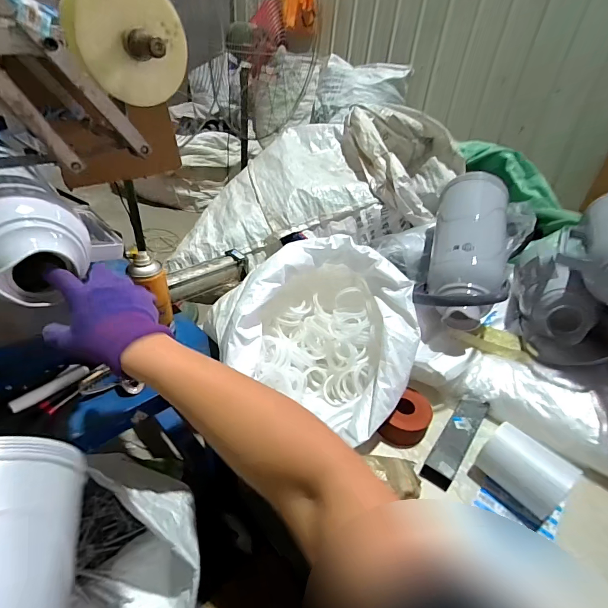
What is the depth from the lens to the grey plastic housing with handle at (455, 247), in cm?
78.7
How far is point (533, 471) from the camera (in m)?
0.52
